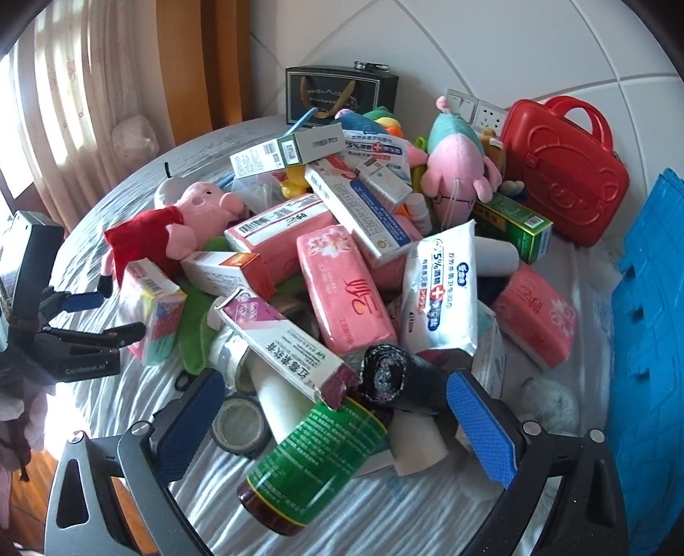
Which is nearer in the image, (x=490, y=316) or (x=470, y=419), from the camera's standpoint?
(x=470, y=419)

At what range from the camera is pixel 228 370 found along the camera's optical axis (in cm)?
19.5

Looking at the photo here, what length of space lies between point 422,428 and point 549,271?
368mm

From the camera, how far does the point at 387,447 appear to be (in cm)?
17.4

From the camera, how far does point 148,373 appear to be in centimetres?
22.1

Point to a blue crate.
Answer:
(652, 325)

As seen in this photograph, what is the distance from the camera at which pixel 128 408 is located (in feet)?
0.624

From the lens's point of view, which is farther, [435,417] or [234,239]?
[234,239]

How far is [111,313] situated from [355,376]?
330 mm

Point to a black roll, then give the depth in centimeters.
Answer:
(393,377), 13.5 centimeters

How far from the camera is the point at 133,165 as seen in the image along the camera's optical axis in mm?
1007

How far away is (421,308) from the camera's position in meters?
0.209

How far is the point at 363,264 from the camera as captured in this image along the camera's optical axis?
0.217 m

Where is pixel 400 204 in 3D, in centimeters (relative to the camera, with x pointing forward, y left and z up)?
(27.1, -6.1, 7.7)

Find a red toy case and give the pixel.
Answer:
[565, 158]

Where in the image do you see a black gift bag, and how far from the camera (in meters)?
(341, 94), 0.537 meters

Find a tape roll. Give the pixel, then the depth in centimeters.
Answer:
[238,430], 19.8 centimeters

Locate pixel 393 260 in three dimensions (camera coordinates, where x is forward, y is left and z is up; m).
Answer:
(0.239, -0.047, 0.016)

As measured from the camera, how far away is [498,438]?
0.062 meters

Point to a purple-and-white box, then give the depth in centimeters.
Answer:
[280, 343], 16.6 centimeters

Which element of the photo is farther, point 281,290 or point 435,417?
point 281,290

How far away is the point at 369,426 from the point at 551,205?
0.536m

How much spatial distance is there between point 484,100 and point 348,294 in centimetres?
63.6
